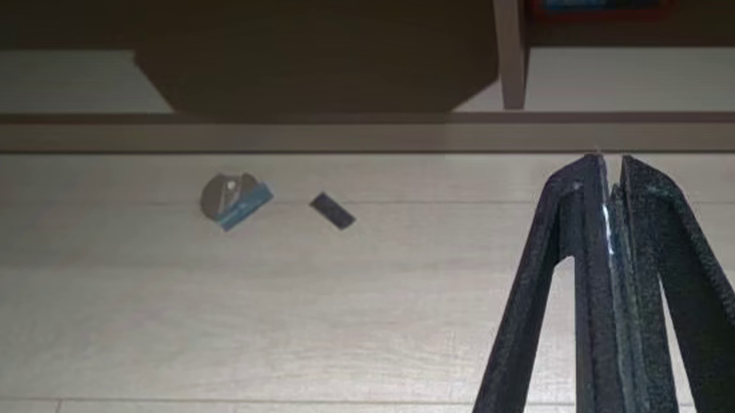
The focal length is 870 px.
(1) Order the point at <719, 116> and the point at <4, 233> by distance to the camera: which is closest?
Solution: The point at <719, 116>
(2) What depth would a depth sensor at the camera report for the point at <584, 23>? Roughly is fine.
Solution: 82 centimetres
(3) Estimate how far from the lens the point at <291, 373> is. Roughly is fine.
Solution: 80 centimetres
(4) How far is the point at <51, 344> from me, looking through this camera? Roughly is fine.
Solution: 86 centimetres
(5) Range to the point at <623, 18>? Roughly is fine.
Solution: 81 centimetres
